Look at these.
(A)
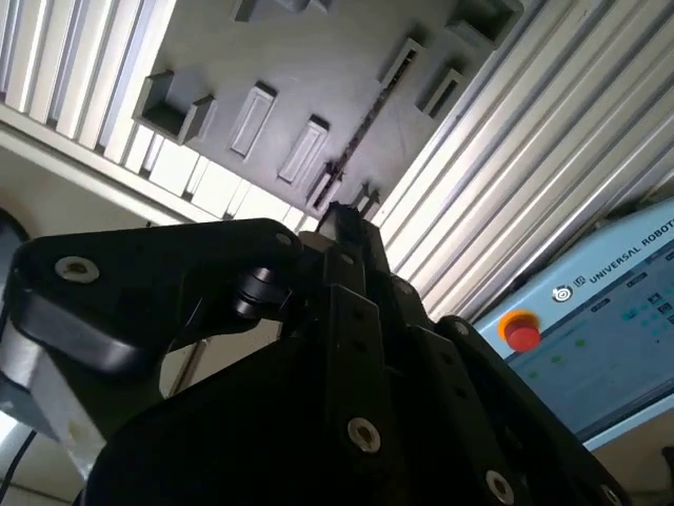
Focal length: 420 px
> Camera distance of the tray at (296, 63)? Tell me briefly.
Estimated at 30.6 centimeters.
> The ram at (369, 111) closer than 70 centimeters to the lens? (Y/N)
Y.
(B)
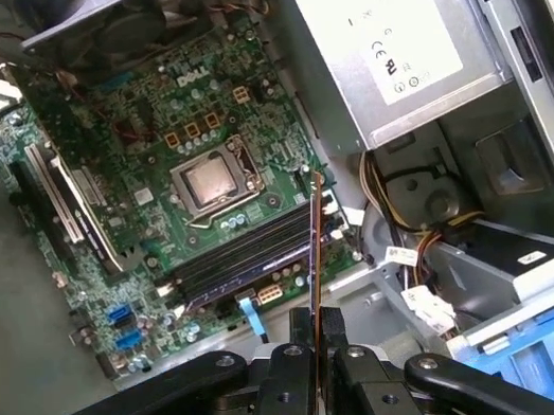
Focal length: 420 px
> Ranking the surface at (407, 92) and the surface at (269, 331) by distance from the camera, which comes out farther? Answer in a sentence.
The surface at (269, 331) sits farther back.
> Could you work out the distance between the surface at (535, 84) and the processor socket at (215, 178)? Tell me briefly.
Roughly 23.2 centimeters.
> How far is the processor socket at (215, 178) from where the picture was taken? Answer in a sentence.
The processor socket at (215, 178) sits about 34.5 centimeters away.
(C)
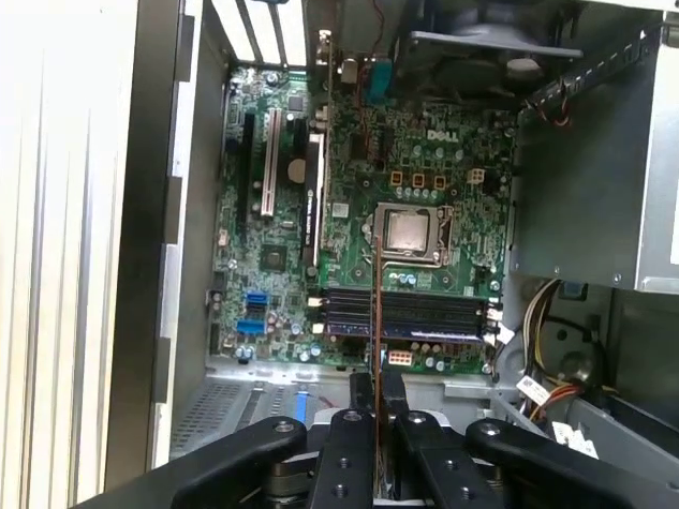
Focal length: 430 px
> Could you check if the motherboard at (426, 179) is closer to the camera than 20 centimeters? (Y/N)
N.
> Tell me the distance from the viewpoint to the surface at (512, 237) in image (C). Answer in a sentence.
The depth is 37.0 centimeters.
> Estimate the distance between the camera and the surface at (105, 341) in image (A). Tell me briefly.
Estimated at 6.7 centimeters.
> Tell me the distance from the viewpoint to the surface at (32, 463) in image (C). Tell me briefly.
About 36.2 centimeters.
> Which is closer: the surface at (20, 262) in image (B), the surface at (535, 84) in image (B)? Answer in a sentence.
The surface at (535, 84) in image (B) sits closer.
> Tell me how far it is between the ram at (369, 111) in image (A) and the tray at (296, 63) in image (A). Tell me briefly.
approx 6.4 centimeters
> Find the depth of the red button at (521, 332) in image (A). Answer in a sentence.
It's 36.7 centimeters away.
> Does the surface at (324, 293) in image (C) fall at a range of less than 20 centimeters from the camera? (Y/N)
N.
